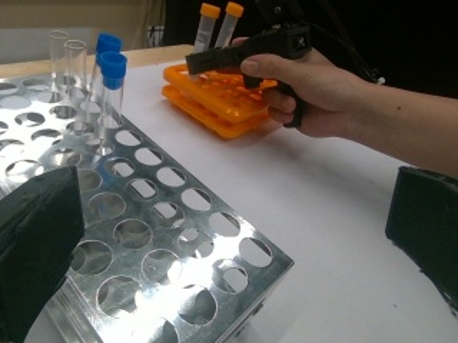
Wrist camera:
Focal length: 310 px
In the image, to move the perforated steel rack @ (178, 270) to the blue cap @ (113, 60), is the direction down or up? up
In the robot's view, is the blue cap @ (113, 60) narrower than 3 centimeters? yes
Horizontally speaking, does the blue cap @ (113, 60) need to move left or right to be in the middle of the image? right
